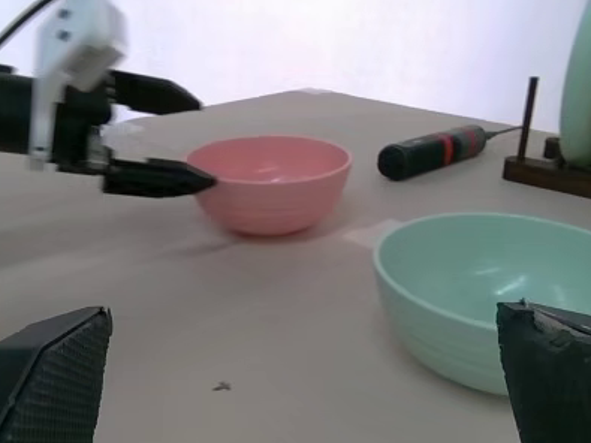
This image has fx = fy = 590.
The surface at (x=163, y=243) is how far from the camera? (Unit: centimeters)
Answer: about 44.0 cm
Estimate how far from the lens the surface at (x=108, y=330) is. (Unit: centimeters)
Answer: about 9.9 cm
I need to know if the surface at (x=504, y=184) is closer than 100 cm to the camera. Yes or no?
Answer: yes
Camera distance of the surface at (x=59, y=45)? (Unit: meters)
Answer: about 0.335 m
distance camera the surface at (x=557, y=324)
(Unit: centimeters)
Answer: about 8.6 cm
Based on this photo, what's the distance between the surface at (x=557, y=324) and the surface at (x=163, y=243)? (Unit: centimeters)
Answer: about 37.9 cm
